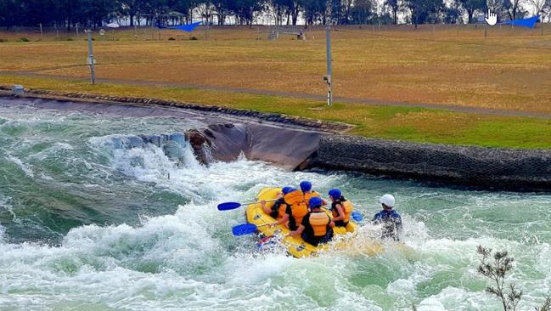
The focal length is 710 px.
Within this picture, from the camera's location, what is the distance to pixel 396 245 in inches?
475

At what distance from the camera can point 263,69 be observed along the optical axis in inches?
1400

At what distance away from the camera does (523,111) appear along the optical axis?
2200 cm

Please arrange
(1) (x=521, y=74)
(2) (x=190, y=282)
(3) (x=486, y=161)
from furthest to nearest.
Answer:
1. (1) (x=521, y=74)
2. (3) (x=486, y=161)
3. (2) (x=190, y=282)

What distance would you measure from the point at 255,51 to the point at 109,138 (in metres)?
31.8

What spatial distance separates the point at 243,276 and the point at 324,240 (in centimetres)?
160

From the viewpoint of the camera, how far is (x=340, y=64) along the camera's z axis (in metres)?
38.8

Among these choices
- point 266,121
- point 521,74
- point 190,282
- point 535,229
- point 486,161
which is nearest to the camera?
point 190,282

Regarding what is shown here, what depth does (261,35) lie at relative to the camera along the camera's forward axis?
79.0 meters

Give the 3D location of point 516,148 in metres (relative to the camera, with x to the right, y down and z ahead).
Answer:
(5.90, -0.18, 17.38)

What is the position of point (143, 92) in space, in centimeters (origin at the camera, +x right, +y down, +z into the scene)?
(-499, -238, 2678)

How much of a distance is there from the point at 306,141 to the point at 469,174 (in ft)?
16.0

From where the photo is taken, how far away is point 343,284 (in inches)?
431

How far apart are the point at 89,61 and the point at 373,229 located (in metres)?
18.7

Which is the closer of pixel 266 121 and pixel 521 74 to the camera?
pixel 266 121

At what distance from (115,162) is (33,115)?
6.67 meters

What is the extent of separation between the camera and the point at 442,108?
2280 centimetres

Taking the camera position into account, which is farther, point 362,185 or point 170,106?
point 170,106

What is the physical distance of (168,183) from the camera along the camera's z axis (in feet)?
56.5

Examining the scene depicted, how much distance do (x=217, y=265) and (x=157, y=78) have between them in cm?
2053

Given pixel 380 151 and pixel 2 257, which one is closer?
pixel 2 257

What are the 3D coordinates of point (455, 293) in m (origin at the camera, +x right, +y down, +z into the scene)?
(2.72, 2.08, 10.73)

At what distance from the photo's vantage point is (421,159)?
17672mm
